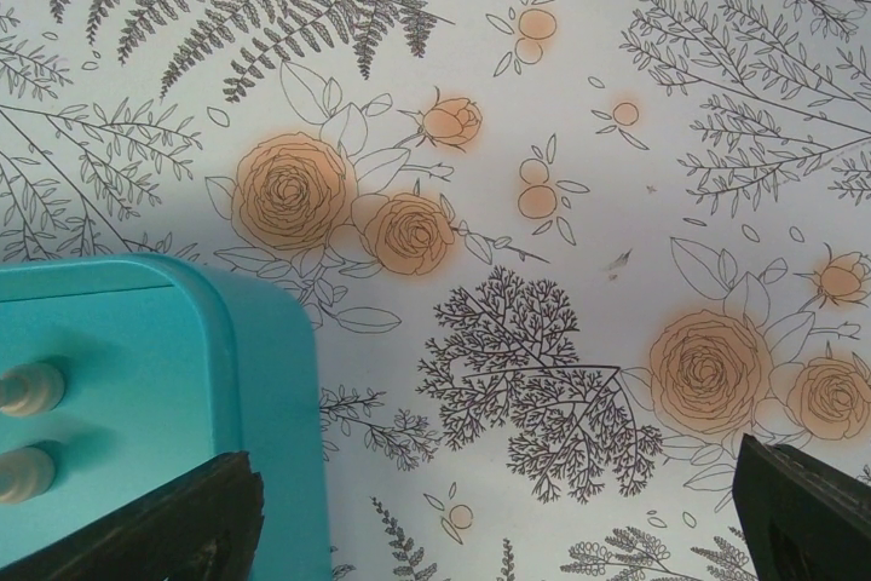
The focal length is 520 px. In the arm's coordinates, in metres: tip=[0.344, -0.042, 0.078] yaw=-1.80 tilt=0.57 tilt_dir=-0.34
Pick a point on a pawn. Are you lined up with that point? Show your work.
Pawn: pixel (23, 393)
Going straight down, the gripper lands at: (496, 430)
Gap right in the picture ≈ -0.137 m
Gap up in the picture ≈ 0.012 m
Picture right, in the arm's axes = (cos(yaw), sin(yaw)) = (cos(-1.80), sin(-1.80)) = (-0.227, -0.974)
Picture up, in the arm's axes = (-sin(yaw), cos(yaw)) = (0.974, -0.227)
Move = gap right × picture right + gap up × picture up = -0.137 × (-0.227, -0.974) + 0.012 × (0.974, -0.227) = (0.043, 0.131) m
New position = tip + move = (0.344, -0.042) + (0.043, 0.131) = (0.387, 0.089) m
Length of the move = √(0.043² + 0.131²) = 0.138 m
Lined up (within 0.02 m)? 0.138 ≥ 0.02, so no
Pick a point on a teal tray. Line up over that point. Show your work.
Teal tray: pixel (177, 341)
Going straight down, the gripper lands at: (496, 430)
Gap right in the picture ≈ -0.100 m
Gap up in the picture ≈ 0.027 m
Picture right, in the arm's axes = (cos(yaw), sin(yaw)) = (cos(-1.80), sin(-1.80)) = (-0.227, -0.974)
Picture up, in the arm's axes = (-sin(yaw), cos(yaw)) = (0.974, -0.227)
Move = gap right × picture right + gap up × picture up = -0.100 × (-0.227, -0.974) + 0.027 × (0.974, -0.227) = (0.049, 0.091) m
New position = tip + move = (0.344, -0.042) + (0.049, 0.091) = (0.393, 0.049) m
Length of the move = √(0.049² + 0.091²) = 0.103 m
Lined up before the move (within 0.02 m)? 0.103 ≥ 0.02, so no
